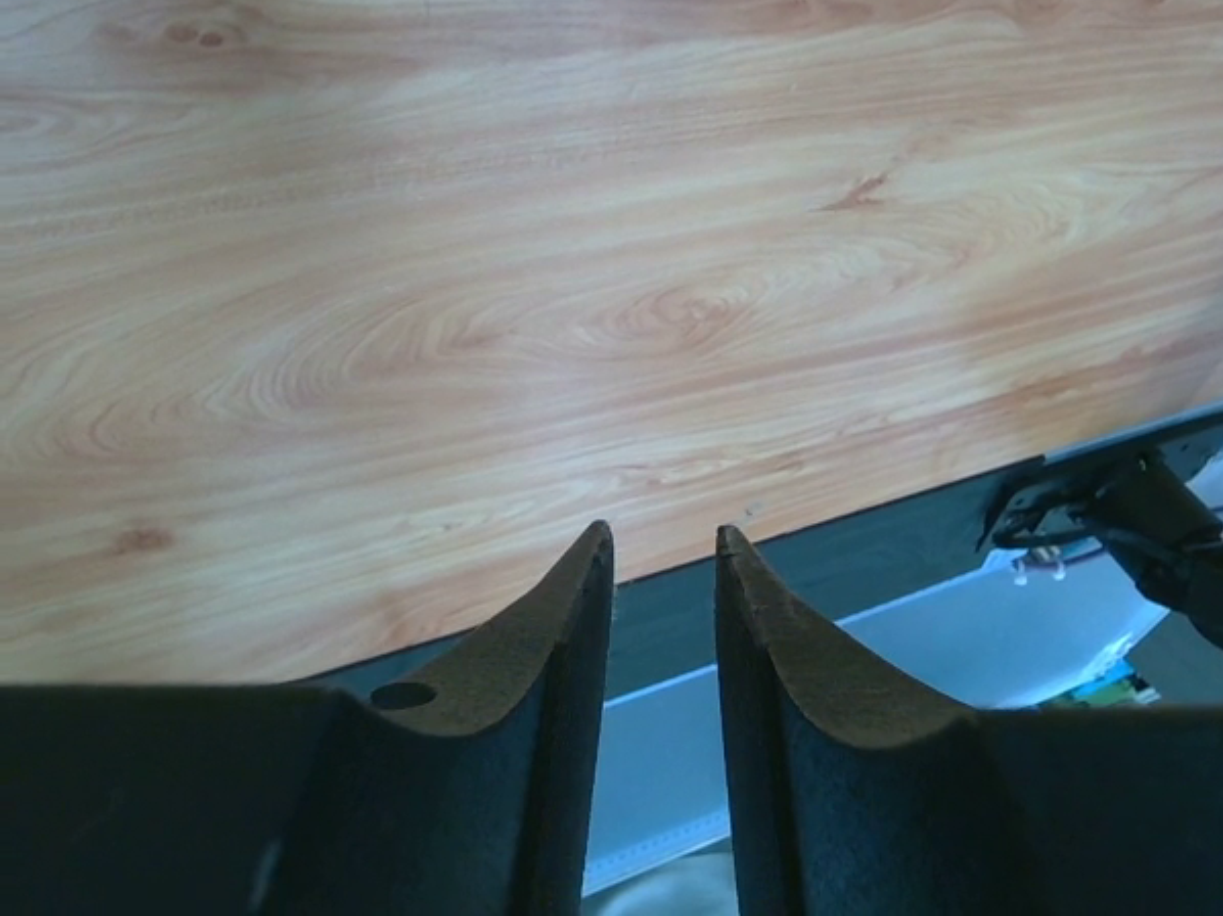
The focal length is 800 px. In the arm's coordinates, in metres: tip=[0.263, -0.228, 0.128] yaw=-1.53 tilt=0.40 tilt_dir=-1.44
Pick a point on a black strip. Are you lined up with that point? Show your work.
Black strip: at (859, 559)
Spot straight below the gripper: (502, 216)
Error right in the picture ≈ 0.176 m
Error up in the picture ≈ -0.277 m
Picture right, in the arm's axes = (cos(yaw), sin(yaw)) = (cos(-1.53), sin(-1.53)) = (0.041, -0.999)
Picture up, in the arm's axes = (-sin(yaw), cos(yaw)) = (0.999, 0.041)
Move = error right × picture right + error up × picture up = 0.176 × (0.041, -0.999) + (-0.277) × (0.999, 0.041) = (-0.270, -0.187) m
New position = tip + move = (0.263, -0.228) + (-0.270, -0.187) = (-0.007, -0.415) m
Length of the move = √((-0.270)² + (-0.187)²) = 0.328 m
Lined up (within 0.02 m)? 0.328 ≥ 0.02, so no
